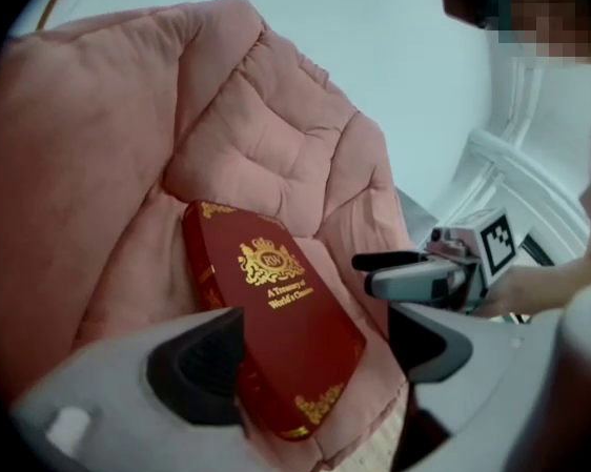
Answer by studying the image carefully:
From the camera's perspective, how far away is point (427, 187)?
1290 millimetres

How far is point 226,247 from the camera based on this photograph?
16.9 centimetres

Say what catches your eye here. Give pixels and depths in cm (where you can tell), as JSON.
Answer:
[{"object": "dark red hardback book", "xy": [274, 310]}, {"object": "pink padded seat", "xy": [274, 131], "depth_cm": 33.3}]

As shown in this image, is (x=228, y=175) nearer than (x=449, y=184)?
Yes

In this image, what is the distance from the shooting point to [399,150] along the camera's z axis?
0.863 metres

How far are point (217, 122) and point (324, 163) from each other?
285 mm

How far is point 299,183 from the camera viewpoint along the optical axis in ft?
1.248

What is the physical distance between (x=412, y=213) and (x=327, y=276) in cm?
41.1

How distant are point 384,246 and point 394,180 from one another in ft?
3.496

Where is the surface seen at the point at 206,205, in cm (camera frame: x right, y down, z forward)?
(-11.5, -3.8, 19.1)

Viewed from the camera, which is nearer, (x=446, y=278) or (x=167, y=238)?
(x=446, y=278)

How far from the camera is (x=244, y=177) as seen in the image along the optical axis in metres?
0.303

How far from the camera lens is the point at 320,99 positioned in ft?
1.113

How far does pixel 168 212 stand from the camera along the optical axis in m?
0.174

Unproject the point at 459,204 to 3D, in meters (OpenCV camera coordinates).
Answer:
(1.798, -0.342, 1.213)

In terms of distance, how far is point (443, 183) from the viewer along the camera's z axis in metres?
1.369

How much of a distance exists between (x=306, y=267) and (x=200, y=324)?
187mm

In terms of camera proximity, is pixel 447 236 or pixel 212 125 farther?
pixel 212 125
